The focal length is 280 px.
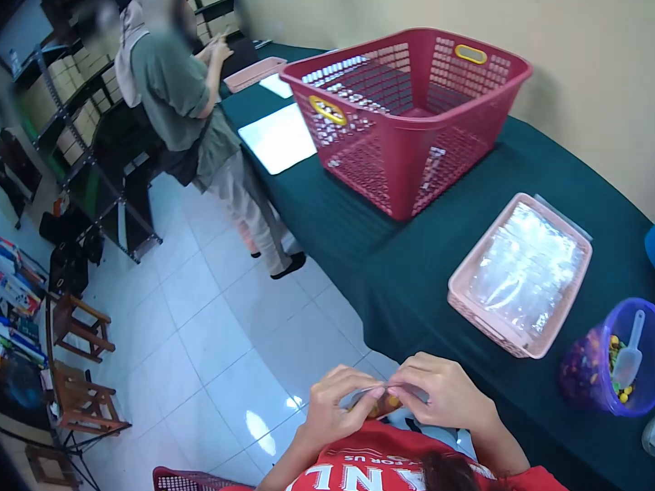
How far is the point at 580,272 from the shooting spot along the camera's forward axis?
0.397 m

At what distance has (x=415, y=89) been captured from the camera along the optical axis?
0.805 meters

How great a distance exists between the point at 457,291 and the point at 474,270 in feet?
0.181

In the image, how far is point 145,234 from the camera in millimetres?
1773

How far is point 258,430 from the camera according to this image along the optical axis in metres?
1.147

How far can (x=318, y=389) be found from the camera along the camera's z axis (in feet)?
0.871

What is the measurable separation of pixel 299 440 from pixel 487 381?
1.198ft

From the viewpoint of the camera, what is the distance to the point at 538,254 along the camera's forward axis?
1.462 ft

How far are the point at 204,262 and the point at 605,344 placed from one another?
73.04 inches

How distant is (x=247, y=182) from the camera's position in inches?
39.55

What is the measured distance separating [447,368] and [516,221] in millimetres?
419

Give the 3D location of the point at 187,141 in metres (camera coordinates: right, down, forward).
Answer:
(-0.433, -0.302, 0.720)

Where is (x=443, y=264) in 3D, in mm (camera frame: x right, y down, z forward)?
(236, 41, 534)

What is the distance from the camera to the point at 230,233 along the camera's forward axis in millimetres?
1735

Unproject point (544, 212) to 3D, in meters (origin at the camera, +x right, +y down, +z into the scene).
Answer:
(0.479, -0.072, 0.482)

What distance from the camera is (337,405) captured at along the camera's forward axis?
10.08 inches
